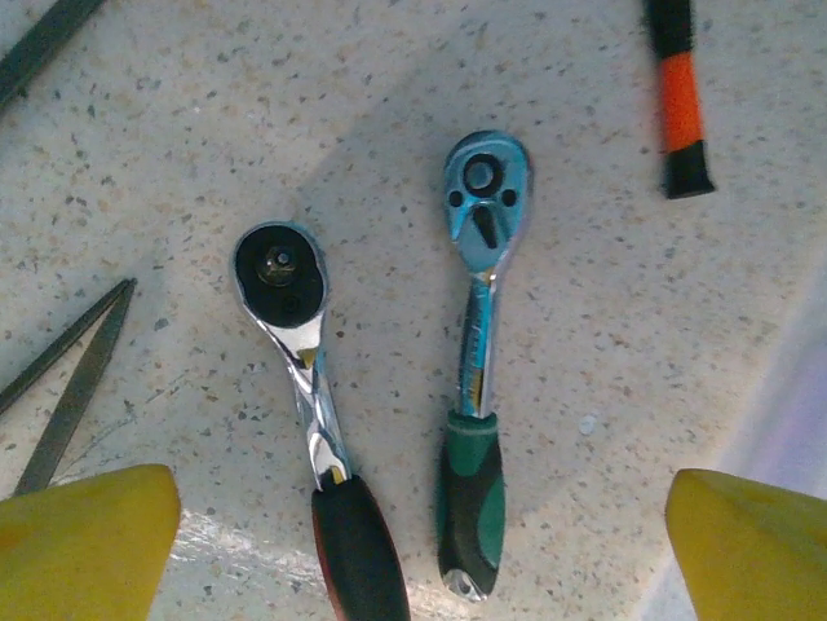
### Moving sideways at a steady speed, the black-and-orange screwdriver handle at pixel <679, 105> would exit the picture slowest by heading which way, left or right?
left

### The black-and-orange screwdriver handle at pixel <679, 105> would end up on which side, right or left, if the picture were turned through 180°?
left

### Listing the green-handled ratchet at pixel <478, 375> and the black-handled ratchet at pixel <291, 337> by position from left to right, someone accidentally reversed the order. Which ended up last, the green-handled ratchet at pixel <478, 375> or the black-handled ratchet at pixel <291, 337>?
the black-handled ratchet

### Seen from the reverse side of a transparent slide of this photo, which side of the green-handled ratchet at pixel <478, 375> is the black-handled ratchet at pixel <291, 337> on: left or right?
right

### Looking from the bottom of the picture upward, is the green-handled ratchet at pixel <478, 375> seen later than the black-and-orange screwdriver handle at pixel <679, 105>?
no

